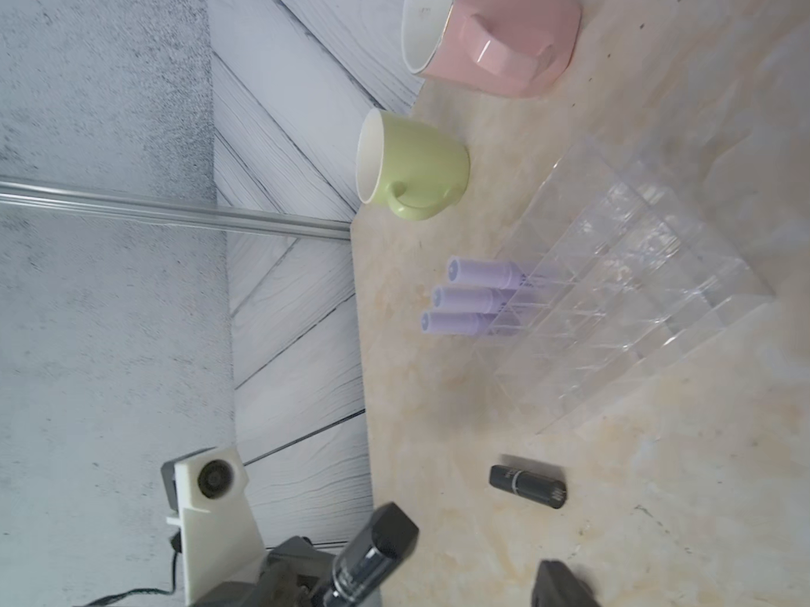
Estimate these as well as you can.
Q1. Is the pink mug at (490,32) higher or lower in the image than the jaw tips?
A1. In the image, the pink mug at (490,32) appears higher than the jaw tips.

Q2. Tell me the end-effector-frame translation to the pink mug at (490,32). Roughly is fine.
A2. To get to the pink mug at (490,32): 4 centimeters to the right, 14 centimeters up and 23 centimeters forward.

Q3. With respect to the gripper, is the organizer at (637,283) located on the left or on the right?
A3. Right for the organizer at (637,283).

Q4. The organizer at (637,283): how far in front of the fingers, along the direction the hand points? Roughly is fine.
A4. It's 17 centimeters.

